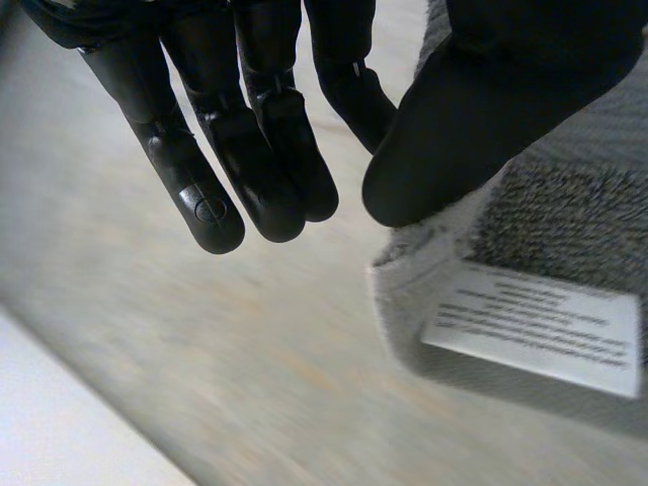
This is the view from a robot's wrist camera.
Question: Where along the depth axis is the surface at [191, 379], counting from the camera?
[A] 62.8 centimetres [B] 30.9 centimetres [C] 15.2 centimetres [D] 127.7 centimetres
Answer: [A]

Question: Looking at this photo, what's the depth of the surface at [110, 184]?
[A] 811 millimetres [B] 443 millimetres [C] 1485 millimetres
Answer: [A]

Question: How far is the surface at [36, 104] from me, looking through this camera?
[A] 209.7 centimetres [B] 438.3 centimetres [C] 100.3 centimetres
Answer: [C]

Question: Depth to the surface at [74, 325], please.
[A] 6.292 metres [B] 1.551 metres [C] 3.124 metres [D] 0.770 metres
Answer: [D]

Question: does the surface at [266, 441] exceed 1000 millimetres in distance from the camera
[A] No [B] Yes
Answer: [A]

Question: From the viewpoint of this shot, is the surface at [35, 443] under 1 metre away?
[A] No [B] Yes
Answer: [B]

